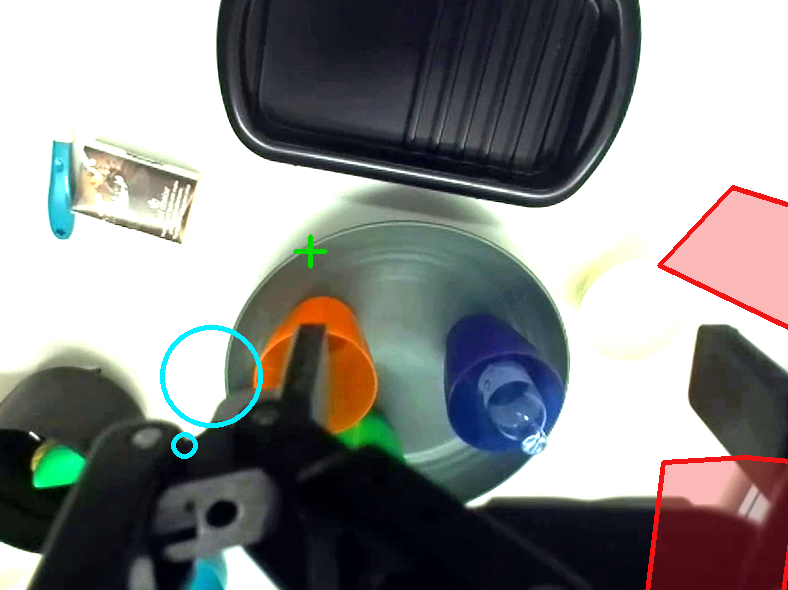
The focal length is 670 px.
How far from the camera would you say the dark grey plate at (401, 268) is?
~487 millimeters.
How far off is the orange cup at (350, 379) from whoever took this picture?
~452 millimeters.
